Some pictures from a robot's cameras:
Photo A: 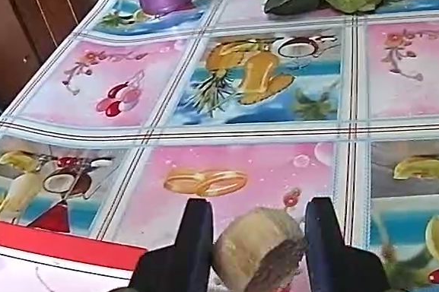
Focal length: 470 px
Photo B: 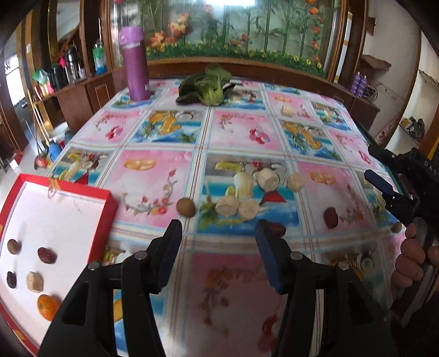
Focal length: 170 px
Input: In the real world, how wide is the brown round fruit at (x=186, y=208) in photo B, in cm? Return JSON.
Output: {"value_cm": 2.1}
